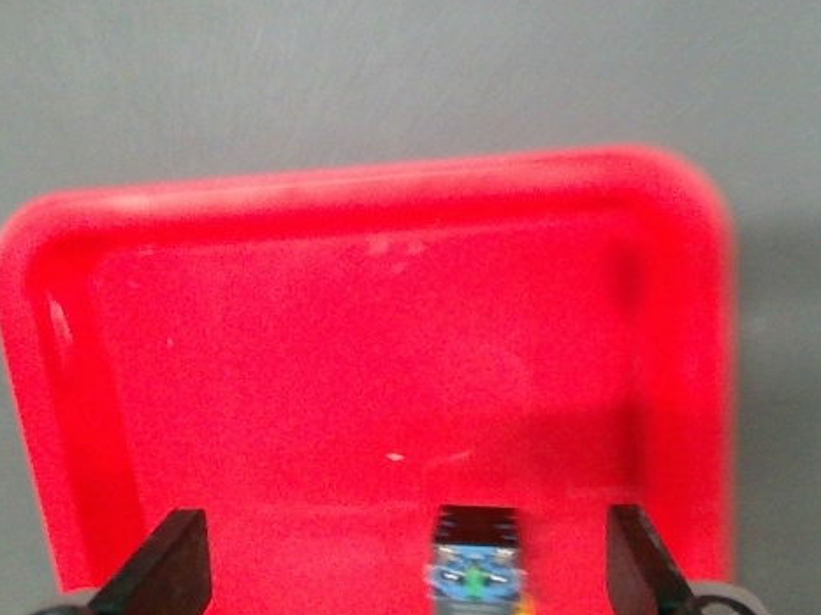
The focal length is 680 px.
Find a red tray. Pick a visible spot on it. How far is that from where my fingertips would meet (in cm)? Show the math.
Where the fingertips would meet: at (410, 551), depth ≈ 16.4 cm
Red tray: at (317, 357), depth ≈ 26.7 cm
Ahead = object depth - fingertip depth = 26.7 - 16.4 = 10.3 cm
Right of the fingertips ≈ -4.3 cm
Down from the fingertips ≈ -3.7 cm
Total distance = √(ahead² + right² + down²) = √(10.3² + (-4.3)² + (-3.7)²) = 11.8 cm
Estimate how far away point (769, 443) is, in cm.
26.5
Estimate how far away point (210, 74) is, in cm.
24.9
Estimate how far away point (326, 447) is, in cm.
27.5
